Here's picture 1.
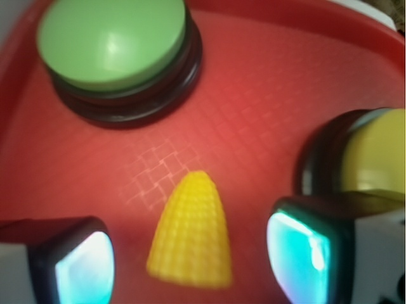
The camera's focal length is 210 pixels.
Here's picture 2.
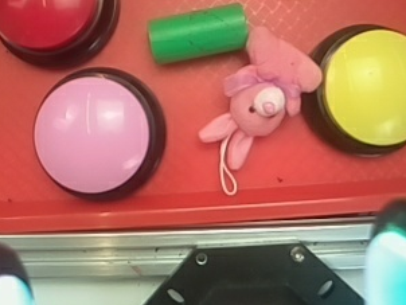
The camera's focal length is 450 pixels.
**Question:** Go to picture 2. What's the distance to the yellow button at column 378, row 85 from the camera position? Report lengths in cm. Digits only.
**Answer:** 27

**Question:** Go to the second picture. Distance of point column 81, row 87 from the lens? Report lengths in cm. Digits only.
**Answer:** 27

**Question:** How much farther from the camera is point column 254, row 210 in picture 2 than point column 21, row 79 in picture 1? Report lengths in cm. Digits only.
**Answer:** 17

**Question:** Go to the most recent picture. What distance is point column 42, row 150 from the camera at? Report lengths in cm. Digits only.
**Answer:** 28

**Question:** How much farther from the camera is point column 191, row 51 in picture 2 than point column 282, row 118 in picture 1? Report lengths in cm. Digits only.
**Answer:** 17

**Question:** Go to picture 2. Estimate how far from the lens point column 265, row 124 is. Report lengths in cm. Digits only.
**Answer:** 29

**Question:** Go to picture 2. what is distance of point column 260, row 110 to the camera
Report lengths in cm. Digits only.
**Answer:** 28

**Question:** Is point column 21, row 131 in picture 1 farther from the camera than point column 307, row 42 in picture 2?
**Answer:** No.

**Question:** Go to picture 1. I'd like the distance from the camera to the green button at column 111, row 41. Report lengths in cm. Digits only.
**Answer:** 9

